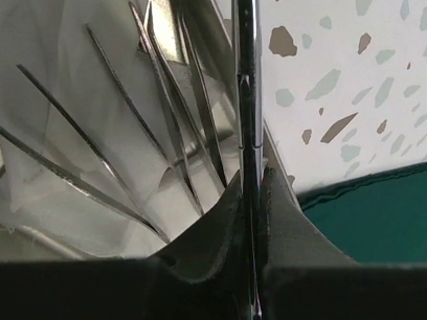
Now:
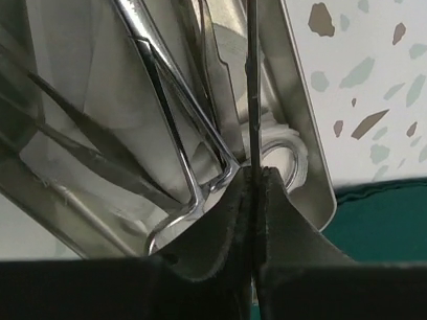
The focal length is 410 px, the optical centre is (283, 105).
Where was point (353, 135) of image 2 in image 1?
[322, 140]
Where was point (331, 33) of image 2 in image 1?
[293, 53]
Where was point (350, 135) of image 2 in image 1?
[319, 141]
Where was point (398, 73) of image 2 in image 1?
[365, 79]
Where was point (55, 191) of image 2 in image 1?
[22, 233]
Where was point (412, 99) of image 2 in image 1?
[381, 100]
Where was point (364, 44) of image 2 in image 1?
[329, 57]
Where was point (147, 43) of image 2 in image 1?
moved
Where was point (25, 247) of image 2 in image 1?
out of view
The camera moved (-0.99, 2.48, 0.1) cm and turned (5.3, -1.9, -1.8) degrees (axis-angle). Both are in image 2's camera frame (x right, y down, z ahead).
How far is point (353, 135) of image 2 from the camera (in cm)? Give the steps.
Match in image 1: (322, 140)
Lens distortion: small
Corrected for the turn = (322, 140) rotated by (-5.3, 1.9, 1.8) degrees = (335, 180)
Disparity in y = 180 − 135 = 45 px
Pixels from centre = 180 − 105 = 75 px
Depth = (focal length × move down − pixels from centre × move ahead) ÷ disparity = (410 × 2.48 − 75 × 0.1) ÷ 45 = (1016.8 − 7.5) ÷ 45 = 1009.3 ÷ 45 = 22.4 cm
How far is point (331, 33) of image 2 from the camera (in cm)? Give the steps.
Match in image 1: (293, 53)
Lens distortion: small
Corrected for the turn = (293, 53) rotated by (-5.3, 1.9, 1.8) degrees = (308, 92)
Disparity in y = 92 − 33 = 59 px
Pixels from centre = 92 − 105 = -13 px
Depth = (focal length × move down − pixels from centre × move ahead) ÷ disparity = (410 × 2.48 − (-13) × 0.1) ÷ 59 = (1016.8 − (-1.3)) ÷ 59 = 1018.1 ÷ 59 = 17.3 cm
